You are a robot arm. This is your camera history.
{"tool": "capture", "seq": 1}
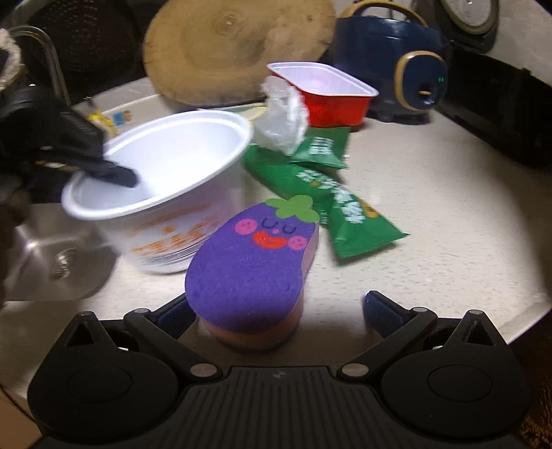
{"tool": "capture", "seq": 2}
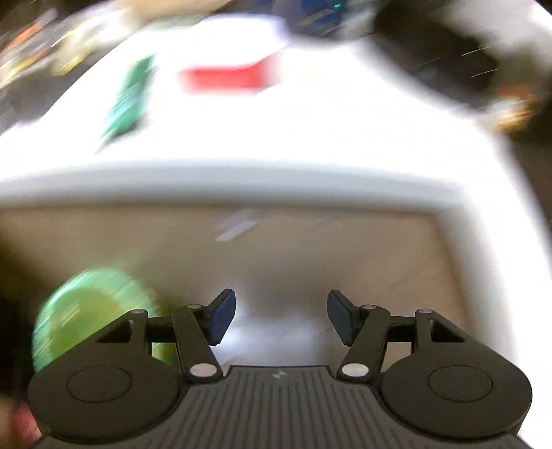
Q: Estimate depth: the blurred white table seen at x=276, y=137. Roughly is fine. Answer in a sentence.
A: It's about 226 millimetres away.
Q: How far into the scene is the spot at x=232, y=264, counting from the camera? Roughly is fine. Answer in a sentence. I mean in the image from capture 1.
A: The camera is 130 millimetres from the spot at x=232, y=264.
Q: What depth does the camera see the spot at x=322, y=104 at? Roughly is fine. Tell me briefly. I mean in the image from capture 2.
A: Approximately 268 millimetres.
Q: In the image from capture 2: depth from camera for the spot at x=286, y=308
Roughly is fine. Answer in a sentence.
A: It's 251 millimetres away.
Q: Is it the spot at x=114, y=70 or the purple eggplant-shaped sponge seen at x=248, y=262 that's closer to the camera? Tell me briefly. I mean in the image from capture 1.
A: Going with the purple eggplant-shaped sponge seen at x=248, y=262.
